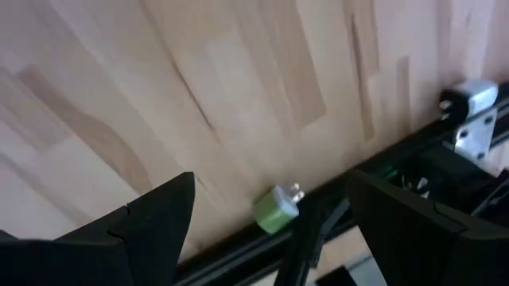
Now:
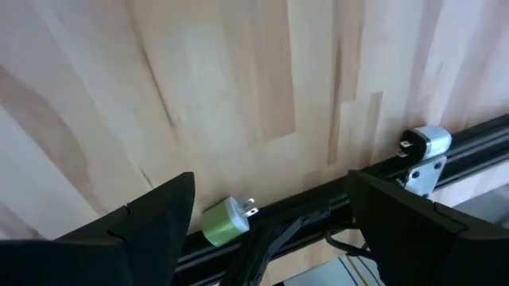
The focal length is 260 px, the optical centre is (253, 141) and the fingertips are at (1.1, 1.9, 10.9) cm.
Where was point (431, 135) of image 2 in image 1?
[472, 91]
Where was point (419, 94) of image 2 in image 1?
[450, 51]
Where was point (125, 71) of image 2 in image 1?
[164, 88]
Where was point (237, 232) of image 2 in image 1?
[288, 218]
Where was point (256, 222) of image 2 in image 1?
[304, 206]
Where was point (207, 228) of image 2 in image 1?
[260, 217]
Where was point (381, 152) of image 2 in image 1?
[420, 117]
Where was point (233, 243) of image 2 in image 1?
[286, 229]
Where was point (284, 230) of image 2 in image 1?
[332, 212]
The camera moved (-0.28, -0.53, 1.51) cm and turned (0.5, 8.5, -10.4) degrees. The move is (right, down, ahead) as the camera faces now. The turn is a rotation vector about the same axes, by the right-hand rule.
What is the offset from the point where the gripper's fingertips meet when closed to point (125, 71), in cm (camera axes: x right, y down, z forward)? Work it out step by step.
Same point in image 1: (164, 88)
Lens distortion: small
Corrected for the turn = (164, 88) rotated by (-0.5, -8.5, 10.4) degrees = (131, 67)
Disparity in x = 131 - 125 = 6 px, too small to triangulate
Depth by eye ≈ 15.7 cm
Right of the camera = (x - centre x) · depth / focal length = (125 - 253) · 15.7 / 260 = -7.7 cm
Down from the camera = (y - centre y) · depth / focal length = (71 - 141) · 15.7 / 260 = -4.2 cm
Offset = (right, down, depth) - fingertips = (-7.7, -4.2, 15.7) - (1.1, 1.9, 10.9) = (-8.8, -6.1, 4.8) cm
Between the fingers? no
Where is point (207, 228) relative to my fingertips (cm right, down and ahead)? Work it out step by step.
Same point in image 1: (260, 217)
Lens distortion: small
Corrected for the turn = (260, 217) rotated by (-0.5, -8.5, 10.4) degrees = (207, 217)
Disparity in y = 217 - 228 = -11 px
Pixels from centre = 217 - 141 = 76 px
Depth = (focal length · move down - pixels from centre · move ahead) / disparity = (260 · (-0.53) - 76 · 1.51) / (-11) = (-137.8 - 114.76) / (-11) = -252.56 / (-11) = 23.0 cm
Right of the camera = (x - centre x) · depth / focal length = (207 - 253) · 23.0 / 260 = -4.1 cm
Down from the camera = (y - centre y) · depth / focal length = (228 - 141) · 23.0 / 260 = 7.7 cm
Offset = (right, down, depth) - fingertips = (-4.1, 7.7, 23.0) - (1.1, 1.9, 10.9) = (-5.2, 5.8, 12.1) cm
Between the fingers? no
